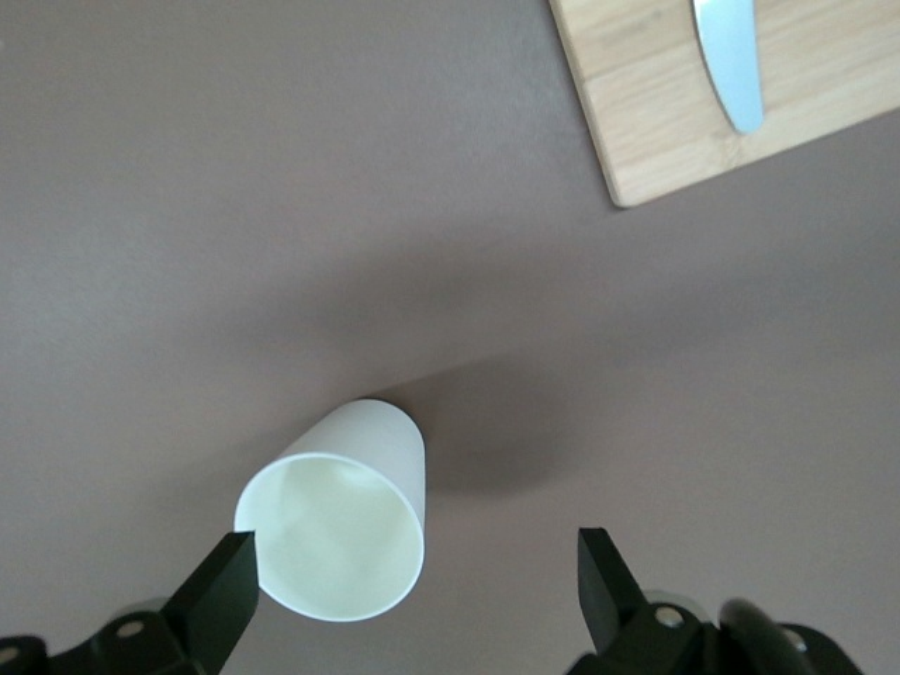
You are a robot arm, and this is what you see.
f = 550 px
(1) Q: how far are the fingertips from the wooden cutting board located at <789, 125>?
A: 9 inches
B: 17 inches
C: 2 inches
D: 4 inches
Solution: A
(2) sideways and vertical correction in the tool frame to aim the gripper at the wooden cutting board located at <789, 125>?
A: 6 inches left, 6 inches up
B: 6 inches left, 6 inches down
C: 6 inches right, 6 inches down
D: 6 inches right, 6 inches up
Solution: D
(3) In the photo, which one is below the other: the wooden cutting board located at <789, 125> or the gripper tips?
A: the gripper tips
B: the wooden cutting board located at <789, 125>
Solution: A
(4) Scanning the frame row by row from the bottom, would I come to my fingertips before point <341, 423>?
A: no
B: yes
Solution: B
